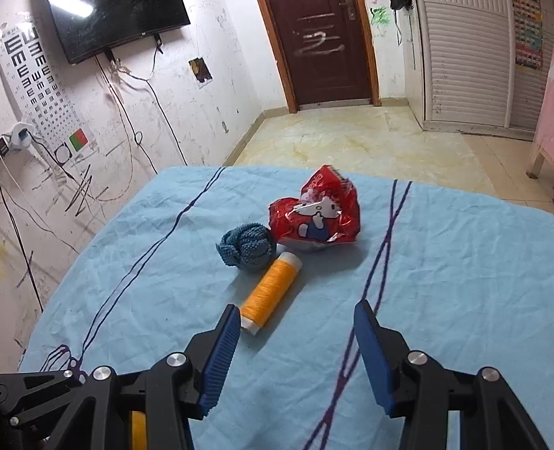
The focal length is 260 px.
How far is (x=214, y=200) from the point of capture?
0.879ft

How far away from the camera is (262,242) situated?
0.175 metres

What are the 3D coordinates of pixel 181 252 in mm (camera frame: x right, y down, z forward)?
(-87, 24, 225)

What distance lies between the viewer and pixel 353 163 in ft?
5.193

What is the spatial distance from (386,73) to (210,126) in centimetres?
164.7

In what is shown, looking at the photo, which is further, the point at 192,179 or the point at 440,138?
the point at 440,138

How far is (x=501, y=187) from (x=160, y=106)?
78.37 inches

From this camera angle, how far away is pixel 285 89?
2.319 m

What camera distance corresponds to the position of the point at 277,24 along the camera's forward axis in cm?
187.6

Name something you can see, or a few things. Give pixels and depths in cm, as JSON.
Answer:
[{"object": "red wrapper", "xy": [315, 216], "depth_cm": 16.9}, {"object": "spool", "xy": [270, 290], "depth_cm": 15.6}, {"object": "blue ball", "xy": [247, 247], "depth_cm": 17.2}, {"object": "table", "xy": [484, 294], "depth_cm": 12.1}]

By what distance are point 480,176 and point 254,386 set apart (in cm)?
168.8

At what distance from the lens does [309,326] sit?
14.5 cm

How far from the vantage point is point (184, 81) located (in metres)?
1.396

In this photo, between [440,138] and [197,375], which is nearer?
[197,375]

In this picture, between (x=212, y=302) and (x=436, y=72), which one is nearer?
(x=212, y=302)

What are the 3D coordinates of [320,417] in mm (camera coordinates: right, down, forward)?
(20, 97, 105)

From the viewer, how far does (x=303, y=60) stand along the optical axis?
6.898ft

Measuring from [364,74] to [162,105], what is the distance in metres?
1.801
